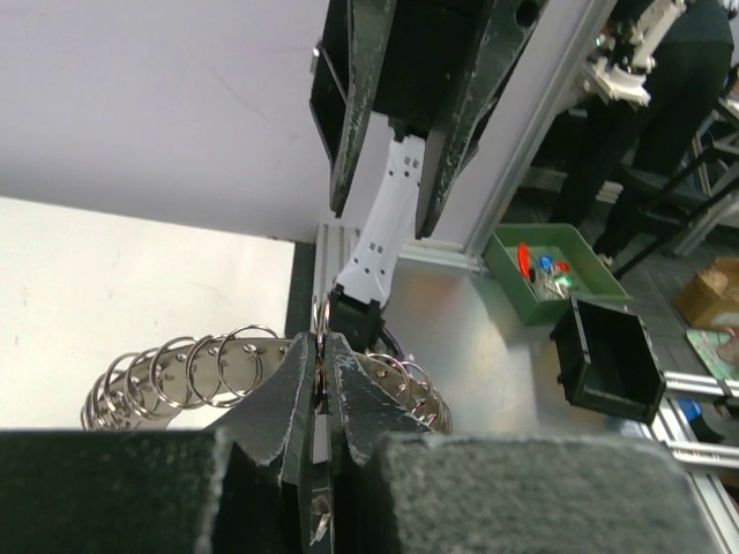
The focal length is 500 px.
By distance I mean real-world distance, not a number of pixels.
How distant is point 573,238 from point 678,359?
61.32 inches

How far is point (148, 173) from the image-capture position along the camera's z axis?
83.0 centimetres

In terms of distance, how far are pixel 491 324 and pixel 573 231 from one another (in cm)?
29.9

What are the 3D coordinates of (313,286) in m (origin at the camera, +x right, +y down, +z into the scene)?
(-0.092, 0.016, 0.804)

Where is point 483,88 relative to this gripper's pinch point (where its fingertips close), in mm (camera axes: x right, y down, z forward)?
(52, -84, 25)

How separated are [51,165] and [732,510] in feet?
3.787

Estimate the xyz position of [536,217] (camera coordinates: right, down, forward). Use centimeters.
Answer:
(82.5, -29.6, 256.9)

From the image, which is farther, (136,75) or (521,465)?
(136,75)

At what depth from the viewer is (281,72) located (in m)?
0.728

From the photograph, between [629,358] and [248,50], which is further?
[629,358]

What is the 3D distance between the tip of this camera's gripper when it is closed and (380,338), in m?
0.570

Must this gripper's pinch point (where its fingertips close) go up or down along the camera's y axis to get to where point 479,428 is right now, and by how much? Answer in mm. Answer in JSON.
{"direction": "down", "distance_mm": 187}

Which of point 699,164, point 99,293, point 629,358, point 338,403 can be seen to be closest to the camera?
point 338,403

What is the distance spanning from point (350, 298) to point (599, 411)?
407 mm

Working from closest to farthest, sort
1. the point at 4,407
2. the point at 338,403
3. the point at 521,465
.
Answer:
the point at 521,465 < the point at 338,403 < the point at 4,407

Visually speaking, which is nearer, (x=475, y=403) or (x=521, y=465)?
(x=521, y=465)

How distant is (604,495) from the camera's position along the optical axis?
1.26 inches

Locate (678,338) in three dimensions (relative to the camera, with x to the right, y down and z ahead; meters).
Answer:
(1.355, 0.272, 2.301)

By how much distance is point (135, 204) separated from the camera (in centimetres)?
87.0

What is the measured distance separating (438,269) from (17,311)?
0.661 metres

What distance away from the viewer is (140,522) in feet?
0.095

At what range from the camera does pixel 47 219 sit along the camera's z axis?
2.512 ft

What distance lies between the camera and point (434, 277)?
895 mm

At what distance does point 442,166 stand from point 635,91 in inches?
75.31

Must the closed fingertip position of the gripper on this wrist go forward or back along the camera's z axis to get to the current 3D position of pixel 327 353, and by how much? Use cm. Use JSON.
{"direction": "back", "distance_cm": 2.5}

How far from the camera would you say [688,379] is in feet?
2.730

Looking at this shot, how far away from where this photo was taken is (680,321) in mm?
2387
